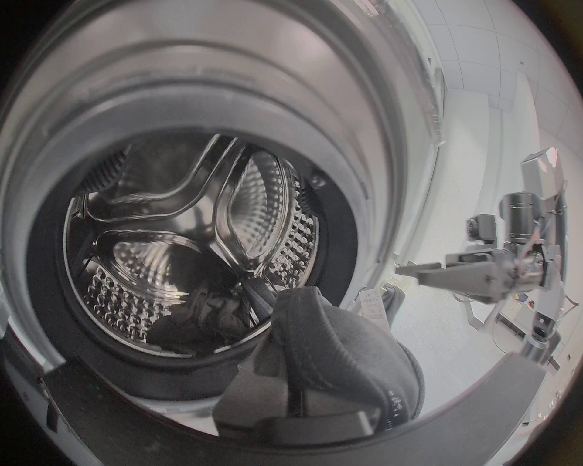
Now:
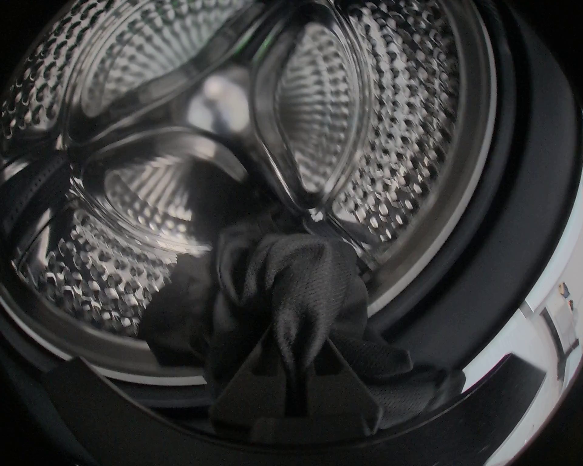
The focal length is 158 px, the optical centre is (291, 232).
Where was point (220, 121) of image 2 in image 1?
[195, 225]
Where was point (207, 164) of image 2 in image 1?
[186, 246]
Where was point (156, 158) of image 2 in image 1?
[150, 242]
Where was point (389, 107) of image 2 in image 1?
[302, 208]
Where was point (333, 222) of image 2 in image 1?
[266, 279]
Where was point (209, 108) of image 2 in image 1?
[189, 218]
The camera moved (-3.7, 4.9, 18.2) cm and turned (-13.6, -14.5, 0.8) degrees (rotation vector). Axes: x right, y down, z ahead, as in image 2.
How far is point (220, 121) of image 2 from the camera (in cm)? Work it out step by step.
Same point in image 1: (195, 225)
Lens distortion: too large to triangulate
Depth ≈ 16.5 cm
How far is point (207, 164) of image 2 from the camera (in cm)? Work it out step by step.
Same point in image 1: (186, 246)
Lens distortion: too large to triangulate
Depth ≈ 19.8 cm
